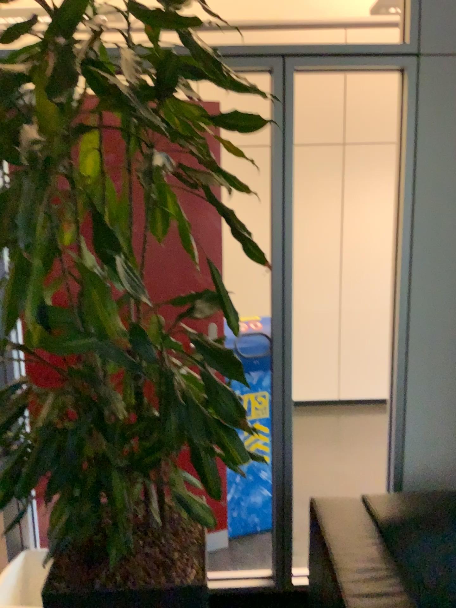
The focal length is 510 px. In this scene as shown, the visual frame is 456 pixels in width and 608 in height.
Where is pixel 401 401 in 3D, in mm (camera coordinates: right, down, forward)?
(678, 404, 1982)

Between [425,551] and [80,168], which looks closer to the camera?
[80,168]

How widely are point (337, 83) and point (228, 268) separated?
66.1 inches

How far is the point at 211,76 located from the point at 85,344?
71 cm

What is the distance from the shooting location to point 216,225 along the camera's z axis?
88.1 inches

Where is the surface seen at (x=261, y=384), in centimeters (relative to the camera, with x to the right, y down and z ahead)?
(17, 44, 257)

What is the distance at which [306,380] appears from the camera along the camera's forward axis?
427 cm

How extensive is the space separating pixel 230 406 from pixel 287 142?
3.49ft

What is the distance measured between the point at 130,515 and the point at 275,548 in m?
1.23

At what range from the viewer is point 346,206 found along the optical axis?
406cm

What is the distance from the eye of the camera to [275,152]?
6.02ft

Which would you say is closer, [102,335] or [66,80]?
[66,80]

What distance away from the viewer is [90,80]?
3.14 ft

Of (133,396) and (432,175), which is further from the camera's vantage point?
(432,175)

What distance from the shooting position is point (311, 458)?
346 centimetres

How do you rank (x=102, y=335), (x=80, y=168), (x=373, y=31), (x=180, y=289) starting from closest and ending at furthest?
(x=102, y=335) → (x=80, y=168) → (x=180, y=289) → (x=373, y=31)

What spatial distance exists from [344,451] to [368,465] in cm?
23

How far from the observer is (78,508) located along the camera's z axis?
1174mm

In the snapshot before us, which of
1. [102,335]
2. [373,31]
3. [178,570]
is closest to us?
[102,335]

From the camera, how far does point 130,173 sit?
4.47ft

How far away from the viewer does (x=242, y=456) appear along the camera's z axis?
46.7 inches

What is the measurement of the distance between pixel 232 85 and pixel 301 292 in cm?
295

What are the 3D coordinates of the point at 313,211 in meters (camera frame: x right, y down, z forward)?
(0.69, -0.68, 4.05)
